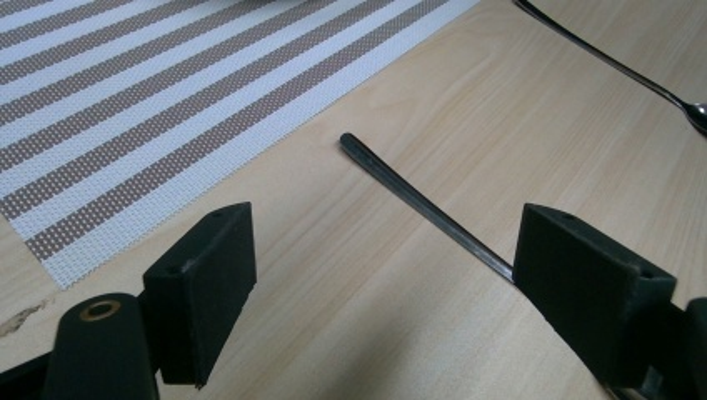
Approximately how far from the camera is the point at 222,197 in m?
0.155

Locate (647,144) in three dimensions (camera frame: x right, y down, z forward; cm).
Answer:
(17.3, -3.3, 21.1)

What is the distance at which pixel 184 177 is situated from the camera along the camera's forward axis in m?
0.156

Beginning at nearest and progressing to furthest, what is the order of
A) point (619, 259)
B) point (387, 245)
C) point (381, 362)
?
point (619, 259) < point (381, 362) < point (387, 245)

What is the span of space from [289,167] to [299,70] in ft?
0.208

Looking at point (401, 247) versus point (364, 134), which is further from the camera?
point (364, 134)

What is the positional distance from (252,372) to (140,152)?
0.106m

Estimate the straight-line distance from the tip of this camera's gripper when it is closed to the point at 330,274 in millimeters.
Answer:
43

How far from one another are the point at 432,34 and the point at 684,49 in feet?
0.644

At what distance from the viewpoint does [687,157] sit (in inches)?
8.30

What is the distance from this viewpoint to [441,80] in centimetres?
21.1

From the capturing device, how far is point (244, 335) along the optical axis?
0.426ft

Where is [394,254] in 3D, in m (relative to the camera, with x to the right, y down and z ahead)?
(0.017, 0.023, 0.154)

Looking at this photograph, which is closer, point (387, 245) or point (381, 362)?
point (381, 362)

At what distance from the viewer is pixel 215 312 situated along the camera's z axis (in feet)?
0.244

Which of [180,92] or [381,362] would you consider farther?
[180,92]

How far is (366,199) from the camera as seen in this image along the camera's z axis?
16.5 cm

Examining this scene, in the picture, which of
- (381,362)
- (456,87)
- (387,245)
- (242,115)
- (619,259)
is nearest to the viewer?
(619,259)

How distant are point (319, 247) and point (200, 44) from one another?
5.24 inches

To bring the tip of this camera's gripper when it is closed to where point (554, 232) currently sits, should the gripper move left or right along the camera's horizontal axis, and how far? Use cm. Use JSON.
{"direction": "right", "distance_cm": 3.7}

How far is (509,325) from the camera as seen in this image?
146 mm

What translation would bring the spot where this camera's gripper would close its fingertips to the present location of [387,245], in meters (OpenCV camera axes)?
(0.005, 0.012, 0.042)

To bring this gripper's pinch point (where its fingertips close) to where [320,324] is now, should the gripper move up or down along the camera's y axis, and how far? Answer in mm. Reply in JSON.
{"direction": "down", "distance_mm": 39}

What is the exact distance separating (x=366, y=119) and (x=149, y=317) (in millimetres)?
145

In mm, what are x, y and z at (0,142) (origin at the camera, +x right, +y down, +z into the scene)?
(-149, -24, 152)

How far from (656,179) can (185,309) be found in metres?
0.240

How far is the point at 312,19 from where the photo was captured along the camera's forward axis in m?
0.220
